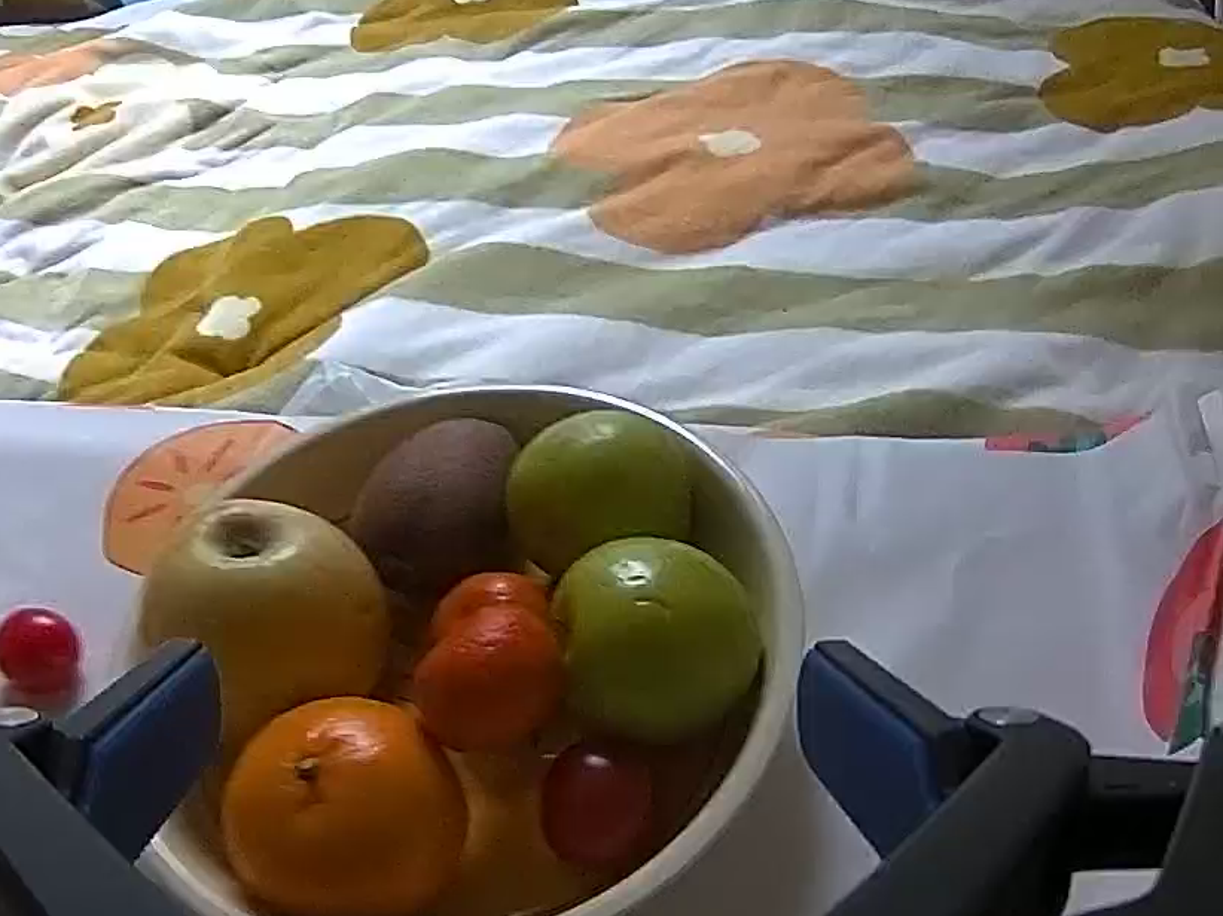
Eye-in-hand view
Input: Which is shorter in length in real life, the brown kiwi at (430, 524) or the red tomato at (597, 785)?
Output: The red tomato.
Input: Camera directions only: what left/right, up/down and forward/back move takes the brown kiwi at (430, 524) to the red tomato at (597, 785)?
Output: Right by 4.5 centimeters, down by 5.8 centimeters and back by 6.8 centimeters.
